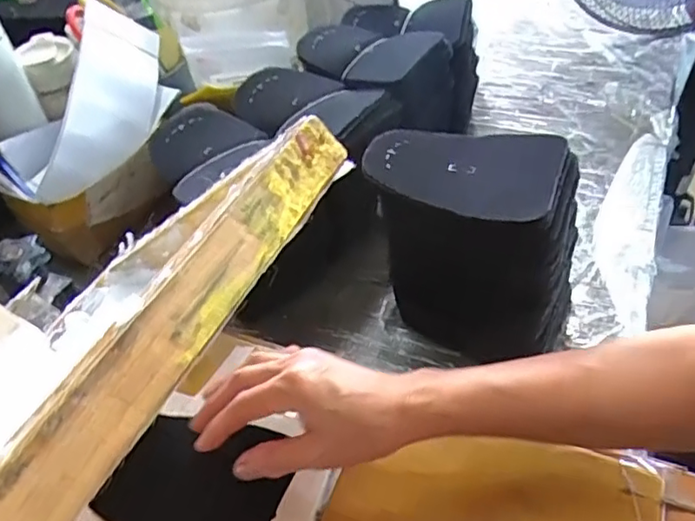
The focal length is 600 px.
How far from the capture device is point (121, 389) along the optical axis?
0.22m

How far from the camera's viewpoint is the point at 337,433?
353 millimetres

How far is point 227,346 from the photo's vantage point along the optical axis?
50.5cm

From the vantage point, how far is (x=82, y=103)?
0.62 metres

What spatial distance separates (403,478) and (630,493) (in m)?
0.14

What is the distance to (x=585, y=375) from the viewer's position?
0.35 metres

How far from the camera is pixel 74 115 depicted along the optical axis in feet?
2.03

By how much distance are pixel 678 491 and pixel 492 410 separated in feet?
0.46

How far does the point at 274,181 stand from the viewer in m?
0.29

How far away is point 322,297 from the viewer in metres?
0.60

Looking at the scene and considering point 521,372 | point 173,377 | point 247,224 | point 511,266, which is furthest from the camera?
point 511,266

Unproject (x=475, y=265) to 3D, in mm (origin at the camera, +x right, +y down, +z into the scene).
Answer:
(98, 4, 462)

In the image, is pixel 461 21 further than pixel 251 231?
Yes

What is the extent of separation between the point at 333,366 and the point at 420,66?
13.45 inches

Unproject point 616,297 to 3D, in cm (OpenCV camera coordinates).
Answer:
(24.5, 3.4, 55.0)

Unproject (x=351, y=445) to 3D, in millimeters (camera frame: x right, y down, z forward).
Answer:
(2, 109, 355)

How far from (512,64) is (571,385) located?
63.0 cm

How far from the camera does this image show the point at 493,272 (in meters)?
0.46

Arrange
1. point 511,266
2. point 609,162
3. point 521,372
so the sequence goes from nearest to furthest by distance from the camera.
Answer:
point 521,372, point 511,266, point 609,162

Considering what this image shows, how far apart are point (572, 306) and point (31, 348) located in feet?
1.42

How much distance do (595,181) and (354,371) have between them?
0.42 m

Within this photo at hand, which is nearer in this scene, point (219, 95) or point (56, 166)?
point (56, 166)
